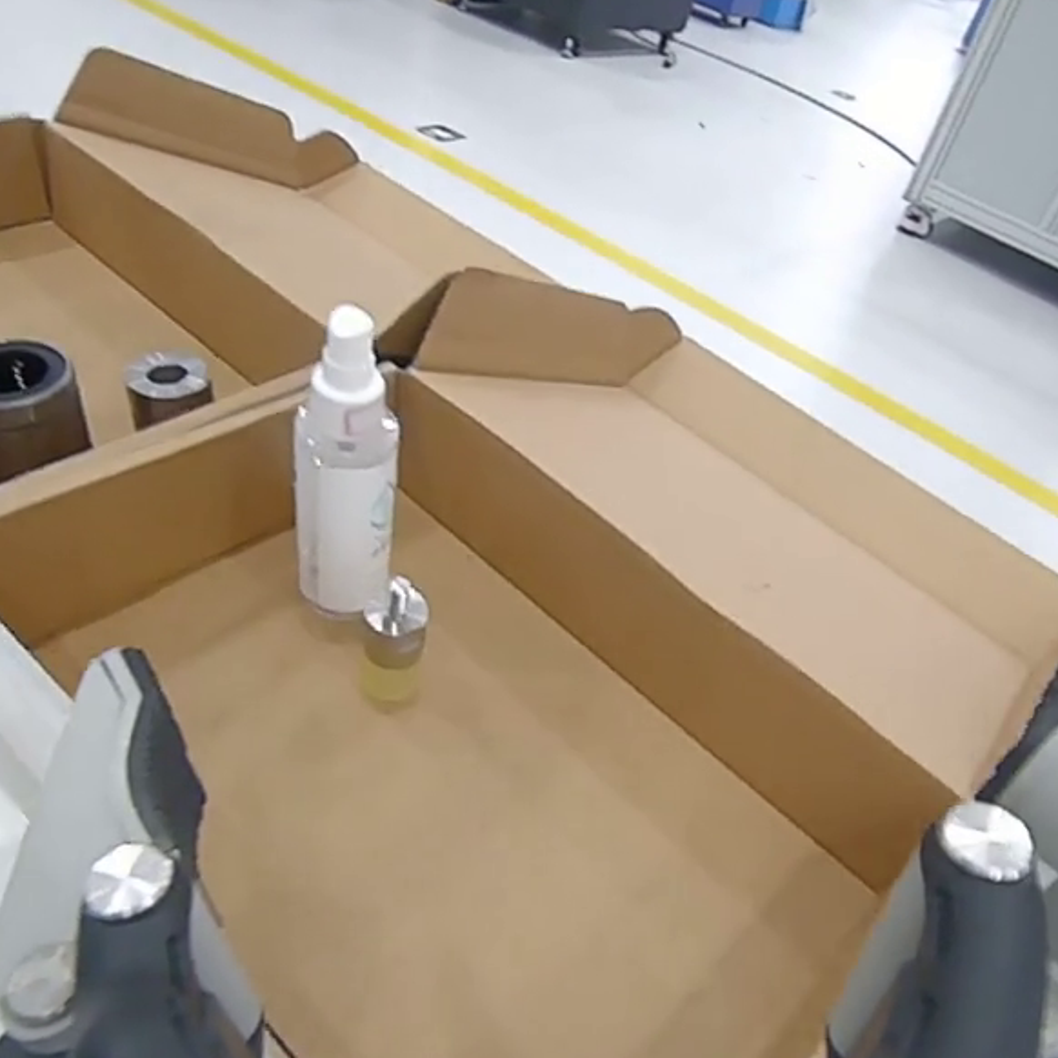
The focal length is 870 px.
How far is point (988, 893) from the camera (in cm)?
8.1
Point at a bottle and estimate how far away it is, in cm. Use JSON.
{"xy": [340, 486], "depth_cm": 34.1}
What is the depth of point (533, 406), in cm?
46.4
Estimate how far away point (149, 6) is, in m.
2.82
